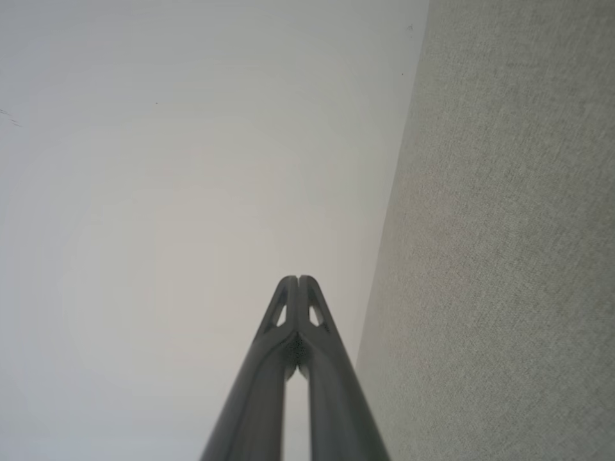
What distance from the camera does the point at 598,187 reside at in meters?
0.133

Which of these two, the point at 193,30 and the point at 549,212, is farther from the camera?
the point at 193,30

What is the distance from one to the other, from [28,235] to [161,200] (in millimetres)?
275

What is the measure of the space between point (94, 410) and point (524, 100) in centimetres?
109.6

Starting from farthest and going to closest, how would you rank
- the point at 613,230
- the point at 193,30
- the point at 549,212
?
the point at 193,30, the point at 549,212, the point at 613,230

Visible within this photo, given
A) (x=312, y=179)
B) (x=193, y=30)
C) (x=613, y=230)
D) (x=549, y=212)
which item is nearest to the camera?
(x=613, y=230)

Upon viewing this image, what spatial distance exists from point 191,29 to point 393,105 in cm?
34.3

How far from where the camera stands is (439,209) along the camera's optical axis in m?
0.264

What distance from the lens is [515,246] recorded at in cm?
17.8

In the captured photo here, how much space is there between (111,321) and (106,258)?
0.555 ft

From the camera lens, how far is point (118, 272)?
2.104ft

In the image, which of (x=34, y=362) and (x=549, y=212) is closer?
(x=549, y=212)

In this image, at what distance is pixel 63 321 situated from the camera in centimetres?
68.0

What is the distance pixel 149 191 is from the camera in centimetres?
57.5

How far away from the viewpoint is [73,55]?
45.9 cm

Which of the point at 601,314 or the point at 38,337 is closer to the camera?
the point at 601,314

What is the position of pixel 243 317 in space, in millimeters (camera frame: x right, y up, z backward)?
(-149, -204, -735)

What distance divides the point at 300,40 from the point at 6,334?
890 mm

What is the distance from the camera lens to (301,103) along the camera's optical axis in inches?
20.94

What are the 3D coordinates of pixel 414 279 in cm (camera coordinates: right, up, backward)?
(10.2, -4.7, -30.7)

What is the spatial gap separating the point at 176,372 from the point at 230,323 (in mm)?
214

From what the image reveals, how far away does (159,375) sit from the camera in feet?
2.580

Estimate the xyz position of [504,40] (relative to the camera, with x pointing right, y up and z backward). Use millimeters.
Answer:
(117, 114, -189)
